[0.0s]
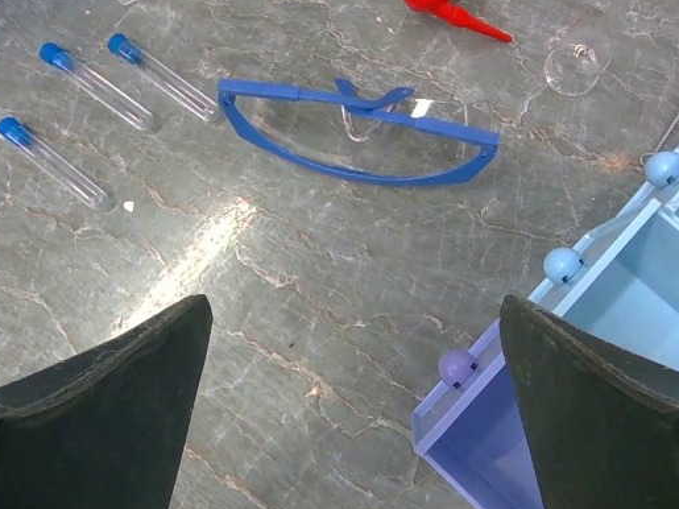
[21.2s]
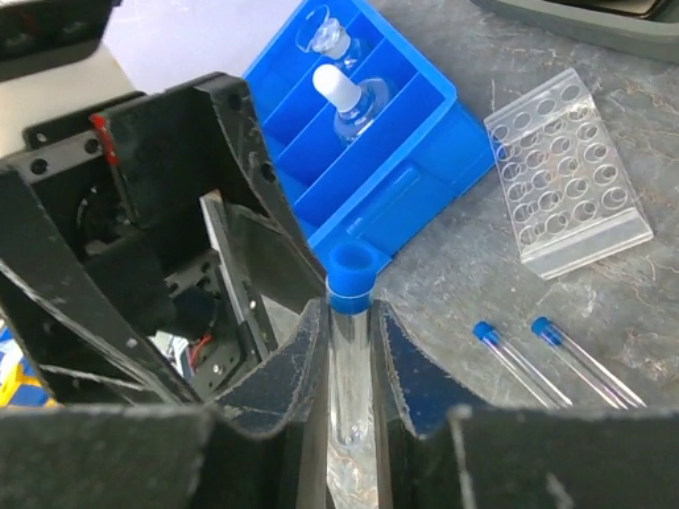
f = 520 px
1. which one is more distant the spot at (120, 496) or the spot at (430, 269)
spot at (430, 269)
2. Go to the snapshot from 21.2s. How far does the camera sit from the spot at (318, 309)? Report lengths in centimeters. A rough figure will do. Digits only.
13
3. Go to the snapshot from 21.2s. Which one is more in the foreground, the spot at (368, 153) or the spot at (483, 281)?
spot at (483, 281)
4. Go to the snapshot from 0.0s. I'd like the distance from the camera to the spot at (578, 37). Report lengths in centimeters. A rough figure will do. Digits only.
31
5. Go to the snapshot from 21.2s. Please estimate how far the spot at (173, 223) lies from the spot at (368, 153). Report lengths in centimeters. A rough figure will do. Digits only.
28
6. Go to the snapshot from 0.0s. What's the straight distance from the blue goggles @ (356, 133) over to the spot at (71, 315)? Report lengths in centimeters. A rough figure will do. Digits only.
20
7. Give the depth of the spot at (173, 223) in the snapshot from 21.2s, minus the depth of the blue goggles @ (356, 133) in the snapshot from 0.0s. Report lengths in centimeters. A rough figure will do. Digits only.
-8
